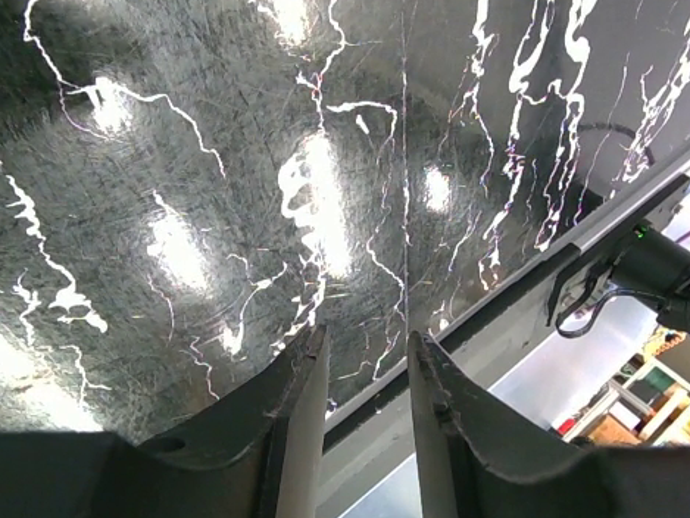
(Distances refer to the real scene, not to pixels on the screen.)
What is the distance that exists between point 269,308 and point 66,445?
0.743 feet

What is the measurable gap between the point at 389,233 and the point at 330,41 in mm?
111

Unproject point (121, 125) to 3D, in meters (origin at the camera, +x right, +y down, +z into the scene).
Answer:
(-0.063, -0.038, 0.166)

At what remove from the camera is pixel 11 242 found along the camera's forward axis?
0.544ft

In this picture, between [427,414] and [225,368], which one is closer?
[427,414]

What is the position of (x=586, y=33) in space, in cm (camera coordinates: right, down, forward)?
(12.5, -11.7, 29.0)

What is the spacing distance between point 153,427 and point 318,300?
9.3 centimetres

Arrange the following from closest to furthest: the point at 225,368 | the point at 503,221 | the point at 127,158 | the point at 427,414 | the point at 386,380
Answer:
the point at 427,414
the point at 127,158
the point at 225,368
the point at 503,221
the point at 386,380

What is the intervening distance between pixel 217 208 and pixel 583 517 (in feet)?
0.601

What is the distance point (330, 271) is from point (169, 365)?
82 millimetres

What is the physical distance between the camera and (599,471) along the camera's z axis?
34 millimetres

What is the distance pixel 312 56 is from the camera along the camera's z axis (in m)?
0.193

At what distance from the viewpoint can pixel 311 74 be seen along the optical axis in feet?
0.646

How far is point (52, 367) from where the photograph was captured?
201 millimetres

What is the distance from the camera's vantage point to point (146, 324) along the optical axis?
0.218 meters

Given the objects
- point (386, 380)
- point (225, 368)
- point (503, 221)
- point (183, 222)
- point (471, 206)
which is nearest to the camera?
point (183, 222)

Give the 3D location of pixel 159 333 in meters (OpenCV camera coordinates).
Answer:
(-0.071, 0.029, 0.224)

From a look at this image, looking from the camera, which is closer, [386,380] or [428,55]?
[428,55]

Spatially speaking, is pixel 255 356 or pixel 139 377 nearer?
pixel 139 377

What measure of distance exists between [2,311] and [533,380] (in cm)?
56.7

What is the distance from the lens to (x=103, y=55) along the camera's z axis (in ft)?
0.498

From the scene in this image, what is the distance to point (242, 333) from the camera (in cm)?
25.7

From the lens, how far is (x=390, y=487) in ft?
1.726
